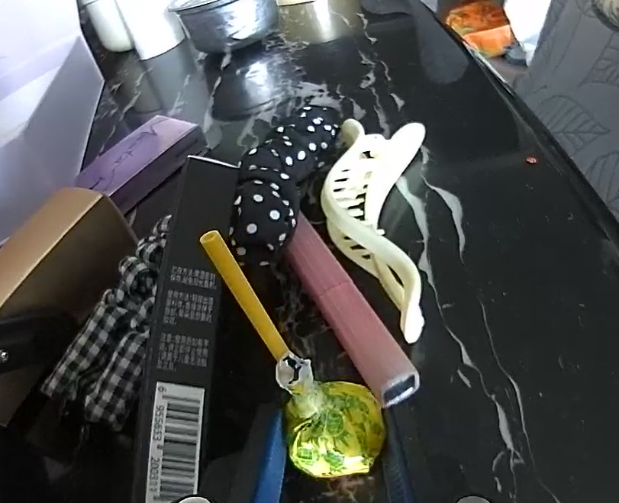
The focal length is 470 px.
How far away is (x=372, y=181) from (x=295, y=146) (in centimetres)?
3.5

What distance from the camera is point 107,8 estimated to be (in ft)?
1.373

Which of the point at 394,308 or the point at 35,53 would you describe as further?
the point at 35,53

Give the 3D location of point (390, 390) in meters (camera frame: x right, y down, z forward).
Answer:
(0.022, 0.037, 0.121)

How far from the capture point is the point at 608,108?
320 mm

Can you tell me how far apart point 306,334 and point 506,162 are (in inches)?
4.62

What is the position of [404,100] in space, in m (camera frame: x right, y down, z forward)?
(0.051, -0.084, 0.248)

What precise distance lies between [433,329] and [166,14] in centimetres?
41.4

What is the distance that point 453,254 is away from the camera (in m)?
0.165

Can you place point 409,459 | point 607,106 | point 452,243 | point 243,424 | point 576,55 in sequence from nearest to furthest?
point 409,459, point 243,424, point 452,243, point 607,106, point 576,55

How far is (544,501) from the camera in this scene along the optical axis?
0.324 ft

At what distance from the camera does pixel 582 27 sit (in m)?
0.348

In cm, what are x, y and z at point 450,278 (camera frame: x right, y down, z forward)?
(4.9, 0.9, 15.8)

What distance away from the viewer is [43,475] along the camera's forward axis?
138 millimetres

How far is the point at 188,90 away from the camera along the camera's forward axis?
1.085 ft

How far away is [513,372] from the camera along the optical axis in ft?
0.419

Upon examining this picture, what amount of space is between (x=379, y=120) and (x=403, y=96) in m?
0.027

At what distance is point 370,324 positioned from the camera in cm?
13.6

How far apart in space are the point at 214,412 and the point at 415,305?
2.83 inches

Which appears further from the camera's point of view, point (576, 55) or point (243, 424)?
point (576, 55)

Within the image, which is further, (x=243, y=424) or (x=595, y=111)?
(x=595, y=111)

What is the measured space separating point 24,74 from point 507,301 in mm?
458

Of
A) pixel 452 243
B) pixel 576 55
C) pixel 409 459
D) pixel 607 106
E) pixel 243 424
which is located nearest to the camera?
pixel 409 459
